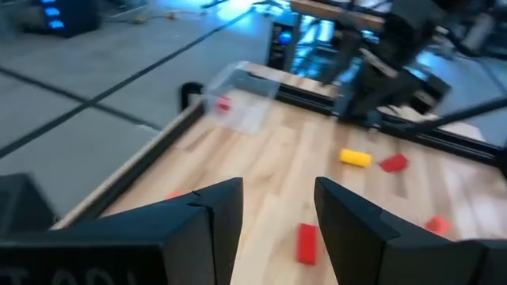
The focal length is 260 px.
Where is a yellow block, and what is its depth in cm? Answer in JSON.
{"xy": [358, 158], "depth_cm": 55.8}
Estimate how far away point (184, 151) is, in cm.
53.5
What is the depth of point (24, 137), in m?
1.586
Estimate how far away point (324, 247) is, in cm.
41.5
